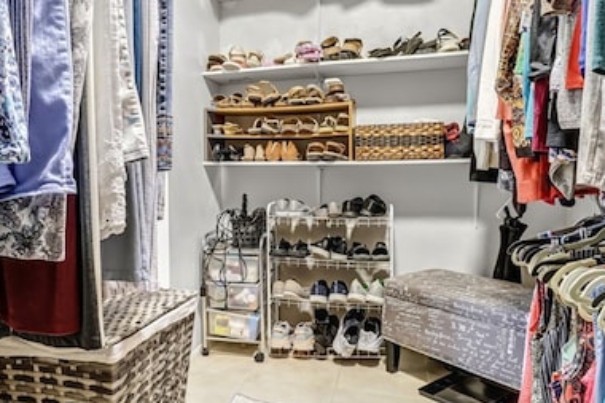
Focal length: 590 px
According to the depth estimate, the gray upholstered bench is 2.00 m from the camera.
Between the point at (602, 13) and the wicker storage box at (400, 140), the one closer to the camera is the point at (602, 13).
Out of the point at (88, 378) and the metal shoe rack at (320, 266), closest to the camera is the point at (88, 378).
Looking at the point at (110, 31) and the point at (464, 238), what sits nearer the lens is the point at (110, 31).
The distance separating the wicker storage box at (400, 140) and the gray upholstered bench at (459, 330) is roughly 0.76 m.
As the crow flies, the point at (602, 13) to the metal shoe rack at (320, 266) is 1.73 m.
